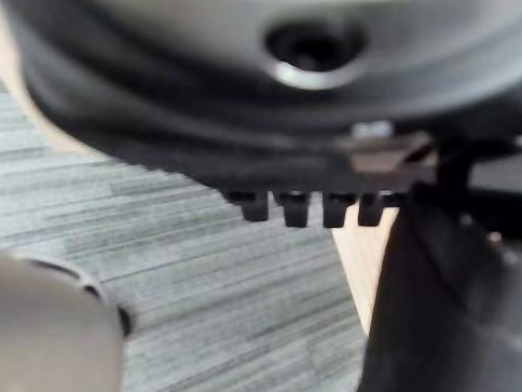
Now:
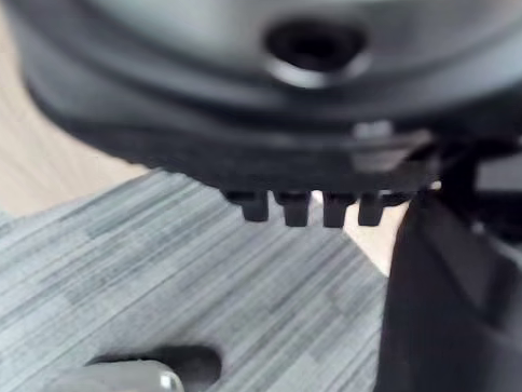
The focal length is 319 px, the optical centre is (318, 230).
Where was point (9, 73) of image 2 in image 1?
hidden
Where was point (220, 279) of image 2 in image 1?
[215, 286]
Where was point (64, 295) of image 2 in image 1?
[62, 240]
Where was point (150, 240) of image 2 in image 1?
[166, 219]
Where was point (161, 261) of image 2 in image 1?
[167, 245]
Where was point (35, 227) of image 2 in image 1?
[65, 162]
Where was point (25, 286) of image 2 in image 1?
[30, 216]
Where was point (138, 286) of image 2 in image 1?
[135, 261]
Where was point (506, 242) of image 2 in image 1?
on the gripper
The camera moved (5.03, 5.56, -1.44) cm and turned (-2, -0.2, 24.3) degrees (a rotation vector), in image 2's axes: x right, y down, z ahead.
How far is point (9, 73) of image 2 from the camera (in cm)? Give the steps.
Same point in image 1: hidden, so can't triangulate
Depth: about 29.9 cm
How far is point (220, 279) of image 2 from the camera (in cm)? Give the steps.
Same point in image 1: (215, 286)
Lens distortion: small
Corrected for the turn = (215, 286) rotated by (2, 0.2, -24.3) degrees = (247, 312)
Shift in y = 312 - 279 = 33 px
Pixels from centre = 312 - 230 = 82 px
Depth = (focal length * move down - pixels from centre * move ahead) / shift = (319 * 5.56 - 82 * (-1.44)) / 33 = (1773.64 - (-118.08)) / 33 = 1891.72 / 33 = 57.3 cm
